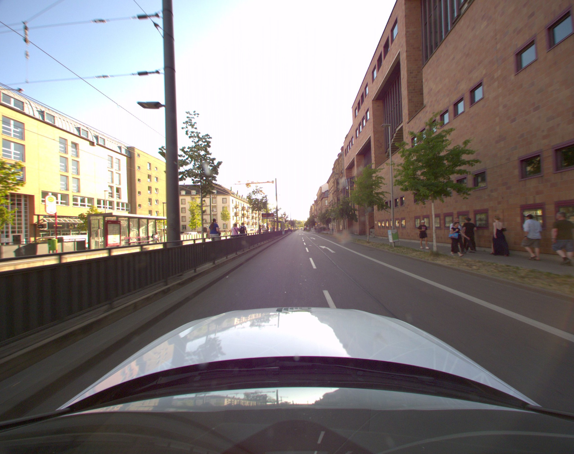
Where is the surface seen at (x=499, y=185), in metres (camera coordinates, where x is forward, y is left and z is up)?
(9.89, -9.62, 1.82)

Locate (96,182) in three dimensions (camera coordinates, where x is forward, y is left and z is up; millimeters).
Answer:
(37317, 33733, 7476)

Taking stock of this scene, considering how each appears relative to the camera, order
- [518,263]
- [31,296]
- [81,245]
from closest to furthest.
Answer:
[31,296]
[518,263]
[81,245]

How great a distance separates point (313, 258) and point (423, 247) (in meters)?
7.36

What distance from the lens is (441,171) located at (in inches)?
385

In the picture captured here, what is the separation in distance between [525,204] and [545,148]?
6.97 feet

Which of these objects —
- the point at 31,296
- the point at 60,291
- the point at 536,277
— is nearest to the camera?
the point at 31,296

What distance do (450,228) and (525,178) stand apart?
3.20 m

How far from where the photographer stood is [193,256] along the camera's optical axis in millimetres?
6152

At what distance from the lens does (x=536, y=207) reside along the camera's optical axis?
8.34m

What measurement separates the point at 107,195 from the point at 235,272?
45294 mm

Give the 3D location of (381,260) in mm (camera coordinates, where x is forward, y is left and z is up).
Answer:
(10127, -4250, -1632)

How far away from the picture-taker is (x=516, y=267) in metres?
6.89

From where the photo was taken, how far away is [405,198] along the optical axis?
18804 mm

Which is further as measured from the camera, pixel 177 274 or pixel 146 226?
pixel 146 226

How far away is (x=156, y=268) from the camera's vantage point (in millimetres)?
4534

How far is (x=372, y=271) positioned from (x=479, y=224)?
26.5 feet

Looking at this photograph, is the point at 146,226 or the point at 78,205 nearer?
the point at 146,226

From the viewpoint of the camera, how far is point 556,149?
25.4 ft

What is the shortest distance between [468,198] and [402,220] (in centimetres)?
806

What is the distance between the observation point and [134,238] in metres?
19.9

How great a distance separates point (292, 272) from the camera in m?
7.45

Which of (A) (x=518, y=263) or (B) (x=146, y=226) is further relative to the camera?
(B) (x=146, y=226)
